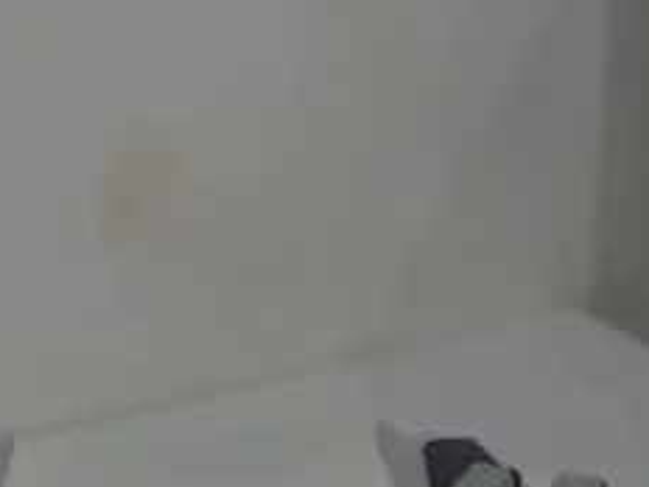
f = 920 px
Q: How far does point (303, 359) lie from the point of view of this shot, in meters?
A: 0.631
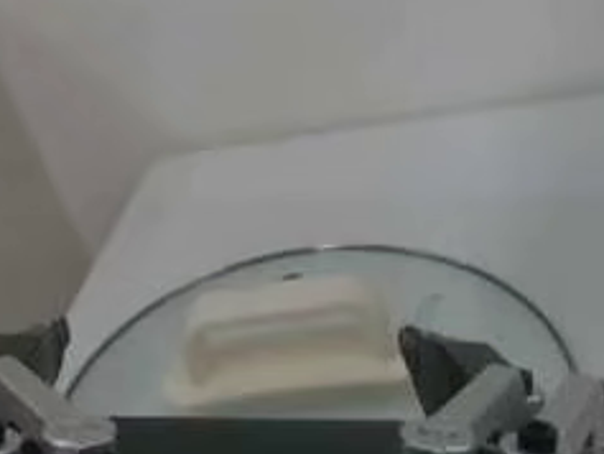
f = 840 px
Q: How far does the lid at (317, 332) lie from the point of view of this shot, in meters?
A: 0.434
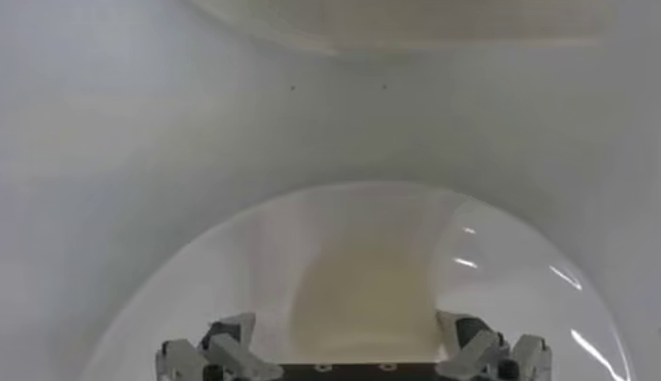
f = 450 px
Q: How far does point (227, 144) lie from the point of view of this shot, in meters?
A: 0.240
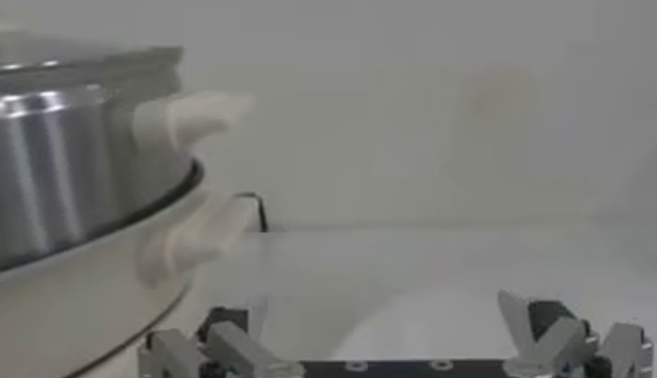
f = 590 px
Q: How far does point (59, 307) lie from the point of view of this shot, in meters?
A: 0.252
